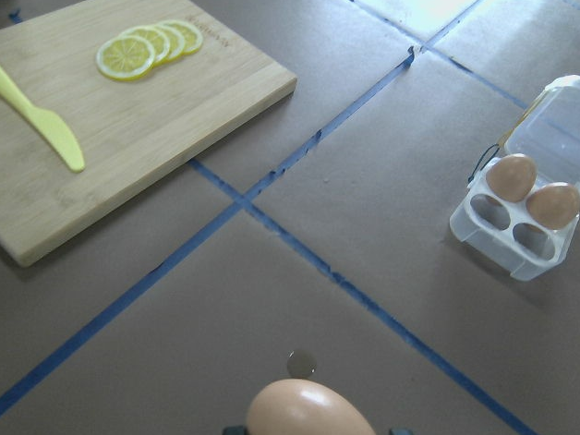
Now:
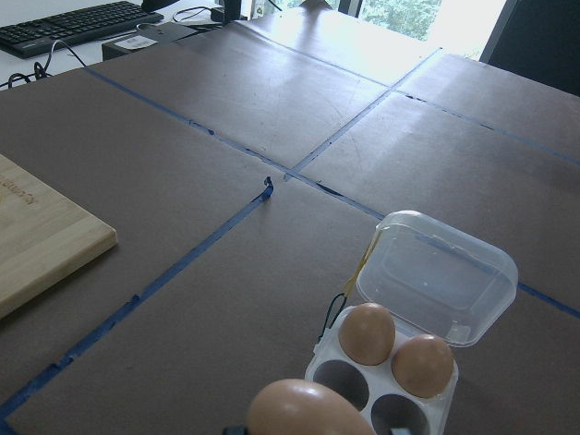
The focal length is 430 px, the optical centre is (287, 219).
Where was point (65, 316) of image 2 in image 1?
[270, 139]
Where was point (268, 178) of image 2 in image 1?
[411, 47]
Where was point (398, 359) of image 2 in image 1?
[533, 200]
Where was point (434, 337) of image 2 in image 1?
[568, 184]
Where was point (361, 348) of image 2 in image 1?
[508, 187]
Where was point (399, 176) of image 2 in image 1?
[521, 61]
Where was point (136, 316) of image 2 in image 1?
[321, 147]
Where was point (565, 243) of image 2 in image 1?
out of view
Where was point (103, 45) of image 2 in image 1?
out of view
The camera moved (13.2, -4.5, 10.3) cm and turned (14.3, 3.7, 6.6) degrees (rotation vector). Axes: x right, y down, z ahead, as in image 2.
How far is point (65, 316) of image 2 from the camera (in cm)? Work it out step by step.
Match in image 1: (270, 139)
Lens distortion: small
Corrected for the turn = (270, 139) rotated by (-14.3, -3.7, -6.6) degrees = (240, 251)
Parallax in x = 240 − 65 = 175 px
Pixels from centre = 240 − 287 = -47 px
Depth = (focal length × move right − pixels from centre × move ahead) / parallax = (430 × 13.2 − (-47) × 10.3) / 175 = (5676 − (-484.1)) / 175 = 6160.1 / 175 = 35.2 cm
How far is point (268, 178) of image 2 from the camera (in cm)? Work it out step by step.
Match in image 1: (411, 47)
Lens distortion: small
Corrected for the turn = (411, 47) rotated by (-14.3, -3.7, -6.6) degrees = (361, 154)
Parallax in x = 361 − 268 = 93 px
Pixels from centre = 361 − 287 = 74 px
Depth = (focal length × move right − pixels from centre × move ahead) / parallax = (430 × 13.2 − 74 × 10.3) / 93 = (5676 − 762.2) / 93 = 4913.8 / 93 = 52.8 cm
